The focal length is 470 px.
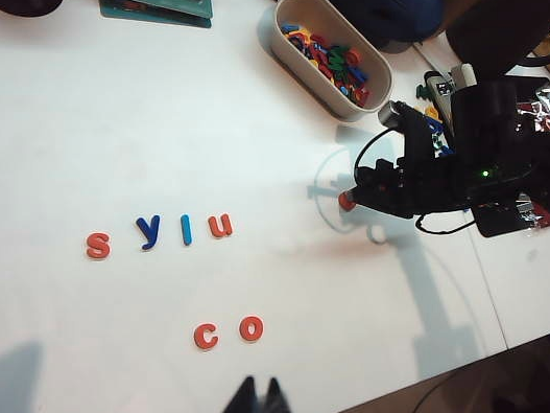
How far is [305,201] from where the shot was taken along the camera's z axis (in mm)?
584

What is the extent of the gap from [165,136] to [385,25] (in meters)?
0.364

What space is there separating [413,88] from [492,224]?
352 millimetres

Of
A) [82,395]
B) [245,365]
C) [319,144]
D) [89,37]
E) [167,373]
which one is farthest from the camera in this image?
[319,144]

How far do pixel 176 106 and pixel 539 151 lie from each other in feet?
1.237

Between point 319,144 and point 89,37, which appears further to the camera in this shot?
point 319,144

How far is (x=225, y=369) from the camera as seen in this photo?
0.476 metres

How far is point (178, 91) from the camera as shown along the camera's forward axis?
557mm

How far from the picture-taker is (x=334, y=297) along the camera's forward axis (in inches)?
21.91

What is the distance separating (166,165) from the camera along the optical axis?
52.1cm

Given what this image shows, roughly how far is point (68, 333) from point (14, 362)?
4.5cm

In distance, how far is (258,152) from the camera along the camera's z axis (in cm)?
57.7

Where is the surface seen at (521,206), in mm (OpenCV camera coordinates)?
(235, 0, 439)

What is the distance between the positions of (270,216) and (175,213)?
110 mm

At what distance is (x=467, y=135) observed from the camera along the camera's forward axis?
443mm

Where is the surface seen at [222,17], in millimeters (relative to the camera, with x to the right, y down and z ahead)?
(-67, -245, 622)

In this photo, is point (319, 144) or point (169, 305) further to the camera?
point (319, 144)

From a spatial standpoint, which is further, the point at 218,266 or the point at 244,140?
the point at 244,140

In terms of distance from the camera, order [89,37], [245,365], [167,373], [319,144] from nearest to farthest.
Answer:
[167,373] < [245,365] < [89,37] < [319,144]

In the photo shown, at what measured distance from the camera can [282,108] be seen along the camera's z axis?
0.616m

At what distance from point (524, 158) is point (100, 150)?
40.2cm

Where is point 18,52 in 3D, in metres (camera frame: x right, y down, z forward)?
(-0.255, -0.153, 0.492)

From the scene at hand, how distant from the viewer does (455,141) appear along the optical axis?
1.508 feet
